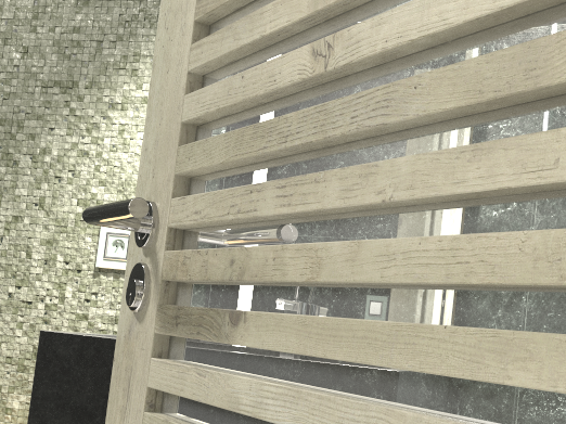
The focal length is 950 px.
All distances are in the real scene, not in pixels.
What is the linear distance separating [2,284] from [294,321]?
217 cm

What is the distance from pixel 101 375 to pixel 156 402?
2.94 feet

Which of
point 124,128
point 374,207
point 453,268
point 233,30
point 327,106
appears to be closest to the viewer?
point 453,268

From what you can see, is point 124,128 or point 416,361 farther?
point 124,128

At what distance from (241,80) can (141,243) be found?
0.97ft

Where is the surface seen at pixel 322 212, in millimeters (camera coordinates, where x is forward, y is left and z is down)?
(873, -37, 0)

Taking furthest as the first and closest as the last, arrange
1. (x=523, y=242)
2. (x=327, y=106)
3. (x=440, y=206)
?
1. (x=327, y=106)
2. (x=440, y=206)
3. (x=523, y=242)

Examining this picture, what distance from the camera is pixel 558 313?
593mm

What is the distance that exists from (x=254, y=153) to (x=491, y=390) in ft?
1.46

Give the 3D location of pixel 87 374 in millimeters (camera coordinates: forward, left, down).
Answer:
(2049, 408, 344)

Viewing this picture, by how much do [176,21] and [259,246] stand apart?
1.50 feet

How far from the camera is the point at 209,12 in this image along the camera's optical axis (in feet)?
3.90

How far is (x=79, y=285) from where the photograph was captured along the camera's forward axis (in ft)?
9.15

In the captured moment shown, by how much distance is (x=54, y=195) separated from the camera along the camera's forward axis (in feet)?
9.39

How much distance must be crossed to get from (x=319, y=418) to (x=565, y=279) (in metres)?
0.31

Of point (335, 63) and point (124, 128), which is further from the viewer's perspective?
point (124, 128)

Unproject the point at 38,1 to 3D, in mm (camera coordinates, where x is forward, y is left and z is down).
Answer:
(2984, 720, -626)

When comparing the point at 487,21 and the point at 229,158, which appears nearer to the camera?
the point at 487,21

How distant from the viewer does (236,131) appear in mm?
1054

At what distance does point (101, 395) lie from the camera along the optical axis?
203 cm

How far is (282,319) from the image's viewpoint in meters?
0.89

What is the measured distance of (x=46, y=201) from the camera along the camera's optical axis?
287 cm

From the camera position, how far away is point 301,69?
36.8 inches
